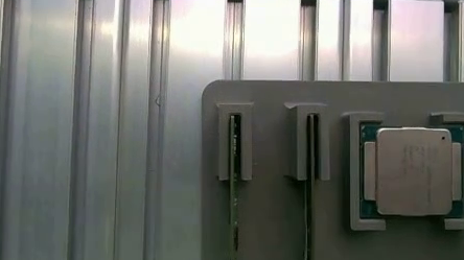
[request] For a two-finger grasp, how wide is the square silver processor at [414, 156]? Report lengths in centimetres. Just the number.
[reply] 3.8
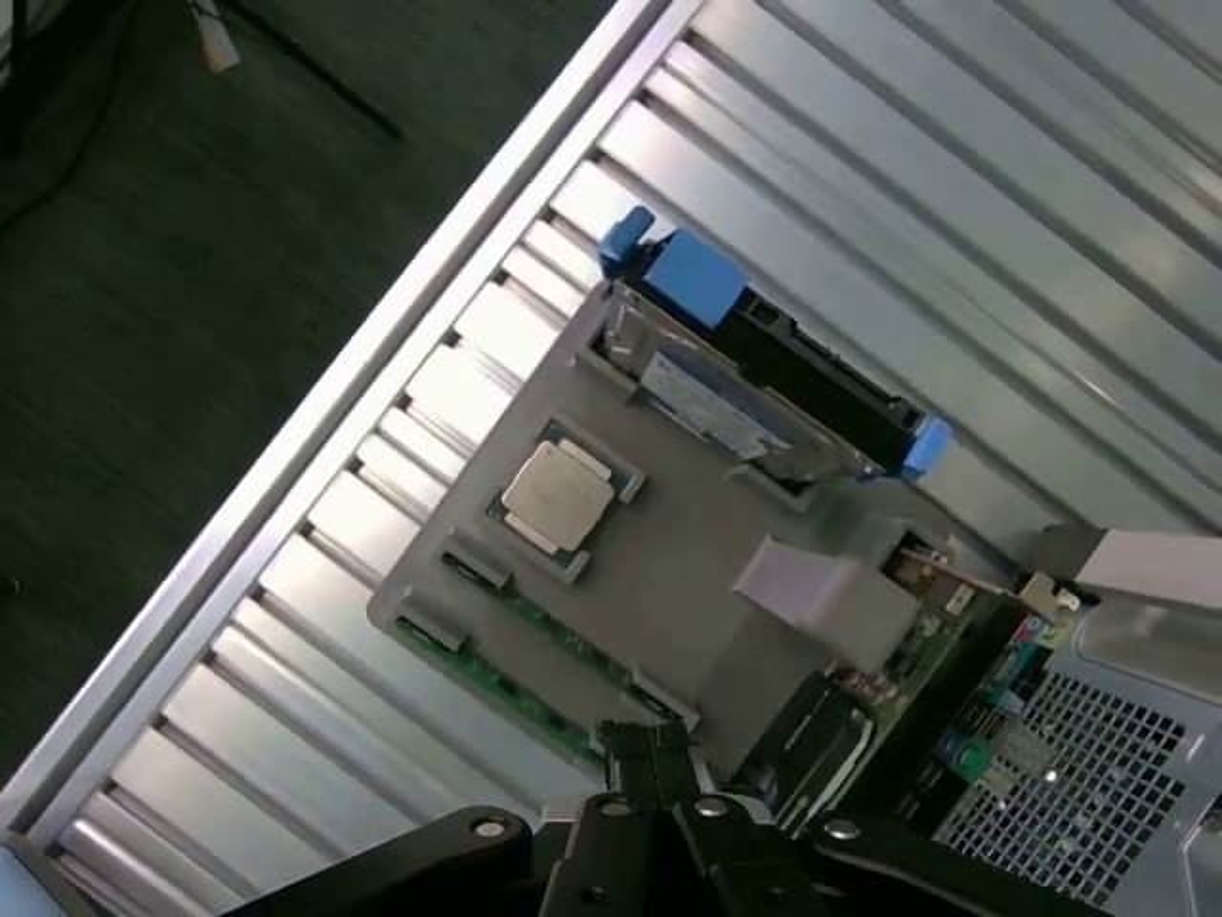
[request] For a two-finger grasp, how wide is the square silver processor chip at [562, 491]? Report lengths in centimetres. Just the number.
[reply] 4.3
